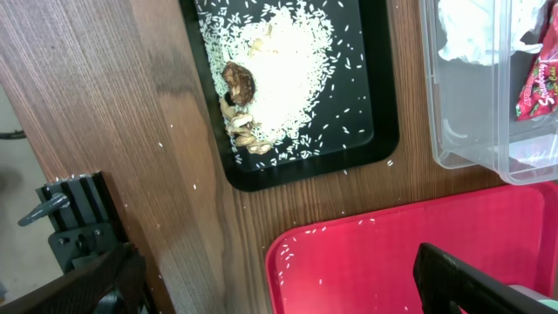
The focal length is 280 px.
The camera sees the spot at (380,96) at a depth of 322mm.
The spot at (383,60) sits 309mm from the camera.
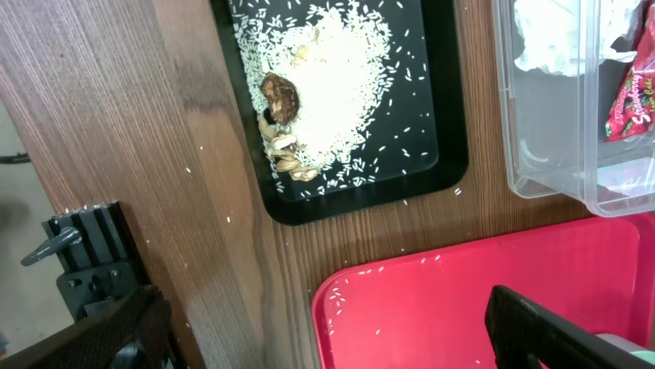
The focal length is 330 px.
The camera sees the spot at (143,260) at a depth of 335mm.
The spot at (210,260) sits 343mm from the camera.
